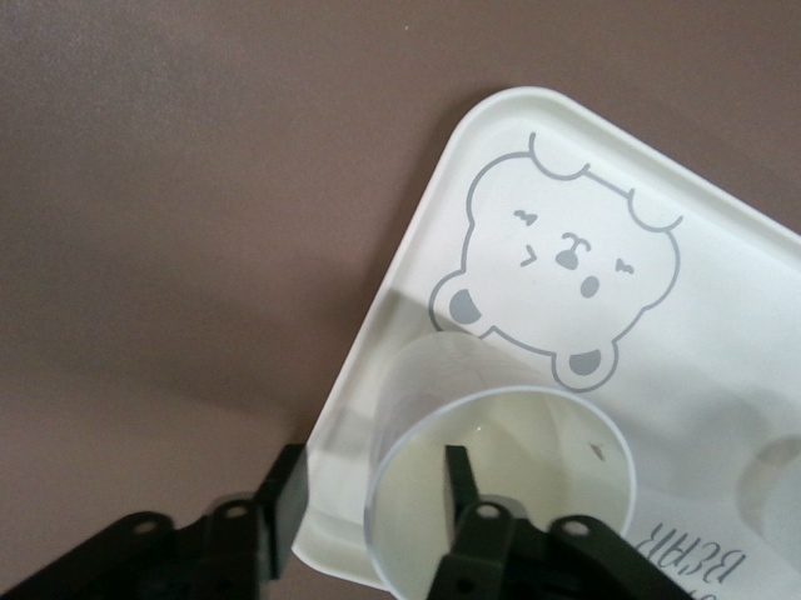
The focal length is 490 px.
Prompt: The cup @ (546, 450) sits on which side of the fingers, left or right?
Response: Right

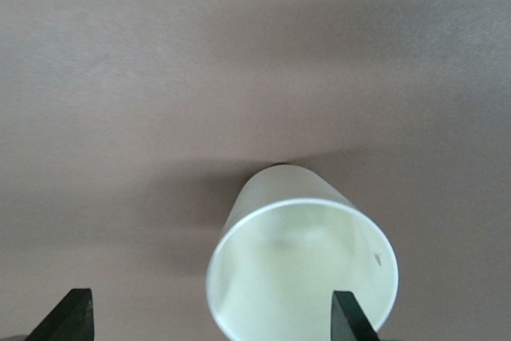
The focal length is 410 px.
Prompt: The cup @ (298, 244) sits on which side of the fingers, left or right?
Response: Right

